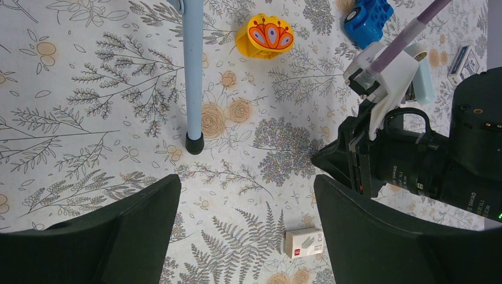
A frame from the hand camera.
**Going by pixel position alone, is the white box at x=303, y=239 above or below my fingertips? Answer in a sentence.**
In the picture, the white box at x=303, y=239 is below the fingertips.

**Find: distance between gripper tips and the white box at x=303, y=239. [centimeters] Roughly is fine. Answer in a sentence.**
Distance is 23 cm.

